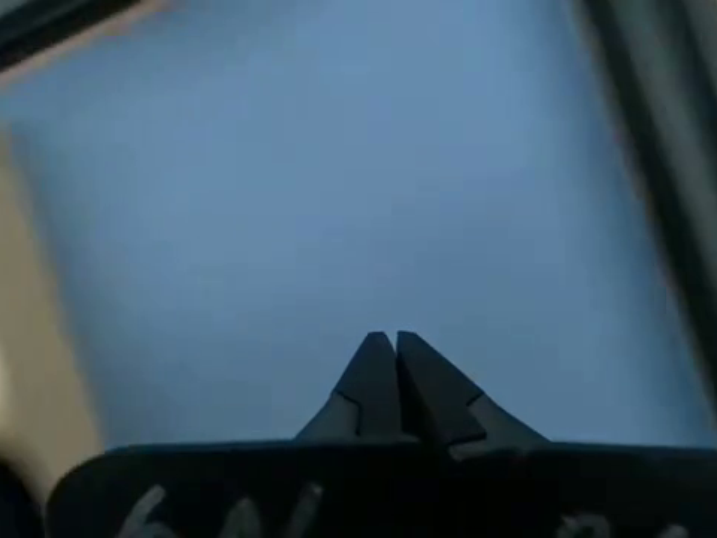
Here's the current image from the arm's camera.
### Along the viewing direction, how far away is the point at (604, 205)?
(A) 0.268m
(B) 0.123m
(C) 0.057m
B

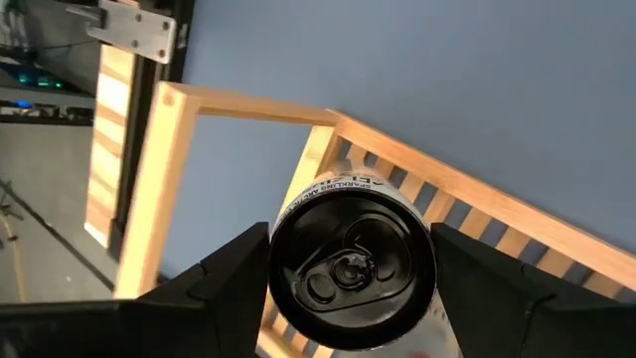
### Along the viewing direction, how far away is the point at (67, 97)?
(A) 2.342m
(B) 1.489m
B

